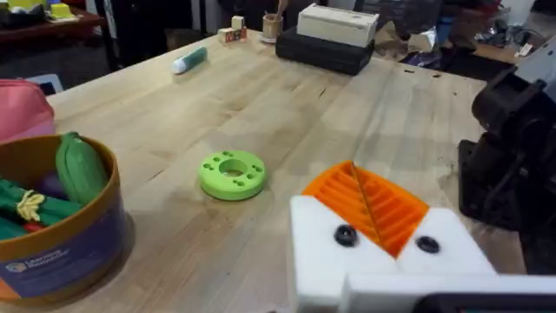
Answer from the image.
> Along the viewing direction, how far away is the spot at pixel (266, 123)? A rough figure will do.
56 centimetres
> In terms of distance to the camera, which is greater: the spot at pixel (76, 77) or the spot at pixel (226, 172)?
the spot at pixel (76, 77)
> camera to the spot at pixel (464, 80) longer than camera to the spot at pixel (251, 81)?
yes
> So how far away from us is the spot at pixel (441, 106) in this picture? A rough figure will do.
69 centimetres
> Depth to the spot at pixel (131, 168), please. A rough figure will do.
43 centimetres
